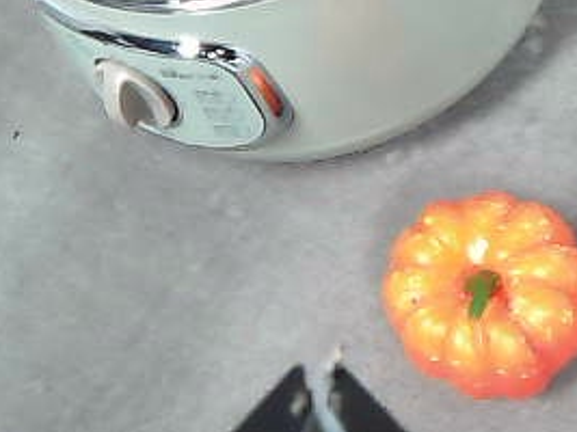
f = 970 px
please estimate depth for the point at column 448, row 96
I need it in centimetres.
42.5 cm.
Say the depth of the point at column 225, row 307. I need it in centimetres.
45.4 cm.
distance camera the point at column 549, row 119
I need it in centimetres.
44.5 cm.
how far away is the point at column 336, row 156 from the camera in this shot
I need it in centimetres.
44.6 cm.
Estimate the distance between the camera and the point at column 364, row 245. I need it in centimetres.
44.7 cm.
